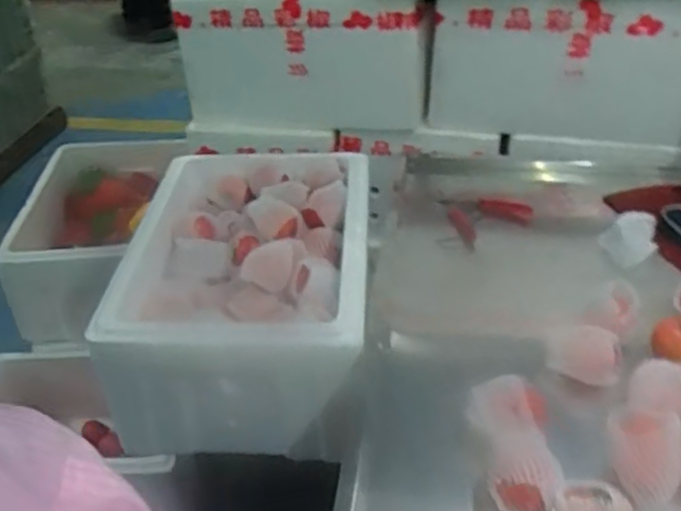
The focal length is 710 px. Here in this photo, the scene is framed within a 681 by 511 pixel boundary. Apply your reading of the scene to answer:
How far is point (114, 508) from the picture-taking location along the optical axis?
0.324 metres

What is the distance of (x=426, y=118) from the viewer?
1461 mm

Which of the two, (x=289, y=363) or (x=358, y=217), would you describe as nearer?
(x=289, y=363)

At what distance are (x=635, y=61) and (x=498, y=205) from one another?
42.3cm

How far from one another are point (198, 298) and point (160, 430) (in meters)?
0.207

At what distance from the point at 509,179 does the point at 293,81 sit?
1.579 ft

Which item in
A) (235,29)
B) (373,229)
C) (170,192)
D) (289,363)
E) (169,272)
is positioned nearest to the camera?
(289,363)

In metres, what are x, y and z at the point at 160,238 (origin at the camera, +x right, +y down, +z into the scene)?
(-0.292, -0.028, 1.139)

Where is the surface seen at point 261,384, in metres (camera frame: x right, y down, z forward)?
(-0.096, 0.155, 0.859)

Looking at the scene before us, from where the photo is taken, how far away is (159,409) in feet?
2.939

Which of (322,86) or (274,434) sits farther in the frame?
(322,86)

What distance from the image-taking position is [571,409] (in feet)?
2.824

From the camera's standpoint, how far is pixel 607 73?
1345 mm

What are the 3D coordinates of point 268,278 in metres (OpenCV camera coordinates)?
(-0.107, 0.034, 1.042)

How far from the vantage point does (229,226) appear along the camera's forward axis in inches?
44.78

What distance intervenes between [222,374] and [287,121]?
2.559 feet

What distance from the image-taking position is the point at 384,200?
1.557 m

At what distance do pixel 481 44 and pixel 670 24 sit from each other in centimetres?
32.0

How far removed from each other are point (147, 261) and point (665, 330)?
28.57 inches

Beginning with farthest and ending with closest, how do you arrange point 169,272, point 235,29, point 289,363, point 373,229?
1. point 373,229
2. point 235,29
3. point 169,272
4. point 289,363

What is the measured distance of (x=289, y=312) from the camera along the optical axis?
992 millimetres

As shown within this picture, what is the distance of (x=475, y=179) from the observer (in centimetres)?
132.8

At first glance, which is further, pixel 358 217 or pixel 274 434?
pixel 358 217
